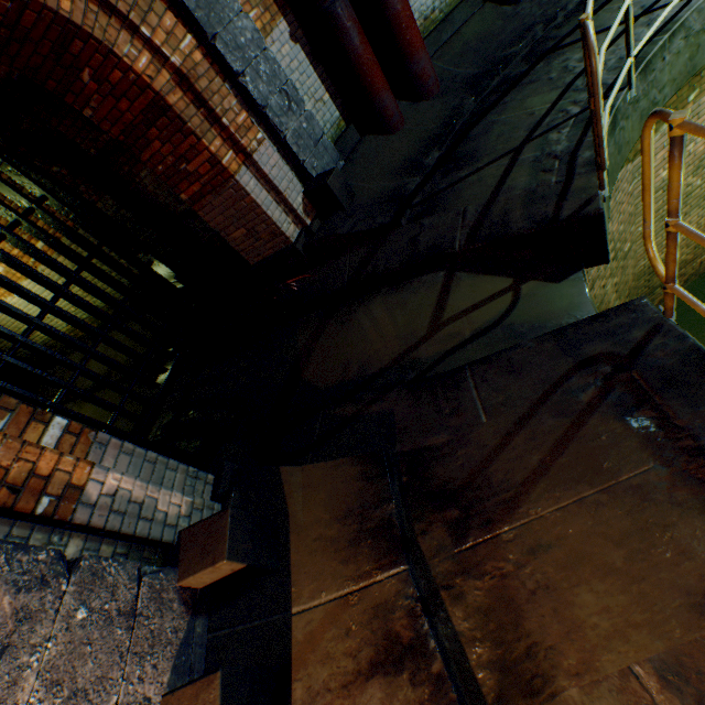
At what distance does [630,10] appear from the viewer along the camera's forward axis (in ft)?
9.93

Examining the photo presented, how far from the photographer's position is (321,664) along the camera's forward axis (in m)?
1.98

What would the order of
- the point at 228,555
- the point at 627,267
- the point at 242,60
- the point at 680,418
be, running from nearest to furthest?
the point at 680,418 → the point at 228,555 → the point at 242,60 → the point at 627,267

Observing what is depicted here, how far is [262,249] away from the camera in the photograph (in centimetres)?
511

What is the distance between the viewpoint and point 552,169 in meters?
3.40

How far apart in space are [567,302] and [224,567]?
3.30m

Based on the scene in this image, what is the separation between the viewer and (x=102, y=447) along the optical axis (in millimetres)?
2432

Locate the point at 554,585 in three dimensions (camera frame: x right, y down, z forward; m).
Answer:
(1.01, 1.16, 1.76)

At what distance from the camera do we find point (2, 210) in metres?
4.74

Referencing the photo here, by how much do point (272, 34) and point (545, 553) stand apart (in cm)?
607

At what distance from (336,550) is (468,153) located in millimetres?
4588

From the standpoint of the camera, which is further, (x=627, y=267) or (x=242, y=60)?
(x=627, y=267)

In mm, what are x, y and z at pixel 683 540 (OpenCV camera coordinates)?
(1499, 851, 1597)

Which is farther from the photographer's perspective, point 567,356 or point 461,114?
point 461,114

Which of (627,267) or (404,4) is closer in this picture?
(404,4)

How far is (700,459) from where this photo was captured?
1.71 m

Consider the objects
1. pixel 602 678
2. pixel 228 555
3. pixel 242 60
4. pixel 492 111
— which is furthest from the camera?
pixel 492 111

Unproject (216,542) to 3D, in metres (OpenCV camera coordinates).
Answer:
(-0.85, 1.18, 2.19)

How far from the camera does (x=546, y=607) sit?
1.73 meters

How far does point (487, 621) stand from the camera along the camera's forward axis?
5.98 feet

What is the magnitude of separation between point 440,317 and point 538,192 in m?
1.50

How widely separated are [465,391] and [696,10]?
466 cm

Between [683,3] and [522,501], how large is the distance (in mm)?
5367
